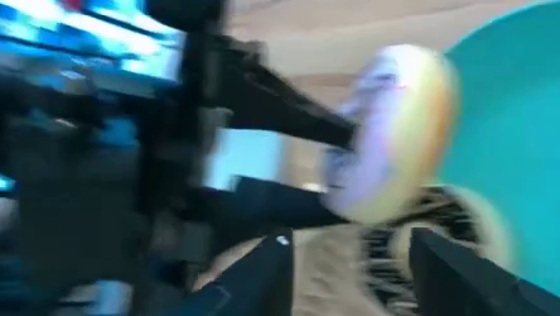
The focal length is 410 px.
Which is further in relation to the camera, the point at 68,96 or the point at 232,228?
the point at 232,228

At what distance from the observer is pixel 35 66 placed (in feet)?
0.580

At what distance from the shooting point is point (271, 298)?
0.244 ft

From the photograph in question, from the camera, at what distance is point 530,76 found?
21.3cm

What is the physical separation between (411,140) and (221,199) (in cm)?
10.0

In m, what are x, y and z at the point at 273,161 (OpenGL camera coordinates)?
(-0.006, -0.004, -0.415)

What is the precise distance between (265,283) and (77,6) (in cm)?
397.4

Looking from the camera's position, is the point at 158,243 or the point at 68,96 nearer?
the point at 68,96

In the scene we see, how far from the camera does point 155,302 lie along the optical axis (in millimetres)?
195

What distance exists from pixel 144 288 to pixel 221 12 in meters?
0.127

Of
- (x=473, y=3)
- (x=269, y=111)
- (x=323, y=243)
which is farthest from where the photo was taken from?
(x=323, y=243)

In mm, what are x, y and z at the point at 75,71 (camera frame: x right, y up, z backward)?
(-81, 34, -173)

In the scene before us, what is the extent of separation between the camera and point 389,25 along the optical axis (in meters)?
0.327

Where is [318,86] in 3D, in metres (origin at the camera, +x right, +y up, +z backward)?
(0.038, 0.067, -0.394)

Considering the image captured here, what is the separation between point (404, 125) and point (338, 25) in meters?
0.264

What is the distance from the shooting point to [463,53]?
0.765ft

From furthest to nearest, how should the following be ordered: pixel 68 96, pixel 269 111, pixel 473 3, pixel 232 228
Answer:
pixel 473 3
pixel 232 228
pixel 269 111
pixel 68 96

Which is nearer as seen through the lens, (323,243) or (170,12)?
(170,12)

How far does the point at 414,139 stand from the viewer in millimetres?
146

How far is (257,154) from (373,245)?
251 millimetres

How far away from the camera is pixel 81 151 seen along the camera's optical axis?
131mm

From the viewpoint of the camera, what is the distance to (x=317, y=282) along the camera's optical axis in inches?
13.13

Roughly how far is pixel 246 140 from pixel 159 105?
0.321m
